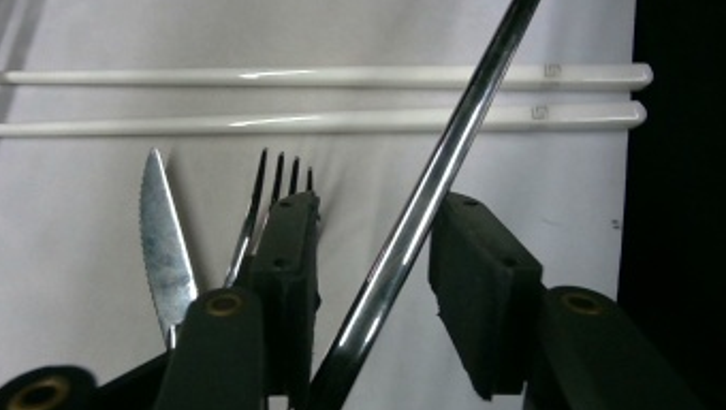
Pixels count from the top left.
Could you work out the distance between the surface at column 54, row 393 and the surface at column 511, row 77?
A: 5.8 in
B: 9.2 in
A
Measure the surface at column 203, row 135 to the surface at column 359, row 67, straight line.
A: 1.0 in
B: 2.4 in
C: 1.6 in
B
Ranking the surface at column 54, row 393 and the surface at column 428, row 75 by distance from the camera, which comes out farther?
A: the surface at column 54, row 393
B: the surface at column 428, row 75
B
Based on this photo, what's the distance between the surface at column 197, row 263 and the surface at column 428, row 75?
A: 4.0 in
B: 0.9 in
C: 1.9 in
A
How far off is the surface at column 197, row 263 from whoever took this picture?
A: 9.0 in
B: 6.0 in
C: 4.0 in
B
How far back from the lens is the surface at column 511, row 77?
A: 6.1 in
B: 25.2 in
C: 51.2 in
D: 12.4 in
A
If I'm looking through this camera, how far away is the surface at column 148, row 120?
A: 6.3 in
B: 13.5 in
A
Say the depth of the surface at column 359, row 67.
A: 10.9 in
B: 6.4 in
B
